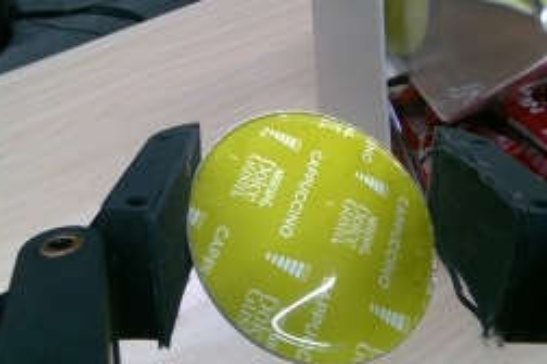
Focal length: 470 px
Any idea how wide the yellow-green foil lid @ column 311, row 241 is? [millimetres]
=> 48
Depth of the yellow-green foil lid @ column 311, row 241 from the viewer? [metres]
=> 0.089
